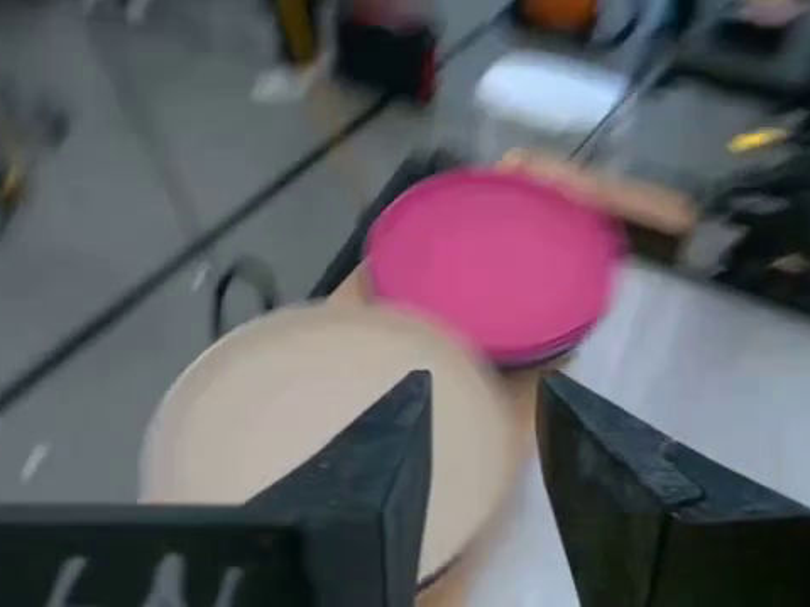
the beige plate at <283, 421> lateral side vs the fingertips: left
Cam-frame TCP up/down to face the beige plate at <283, 421>: down
the beige plate at <283, 421> ahead of fingertips along the gripper's axis: 22.2 cm
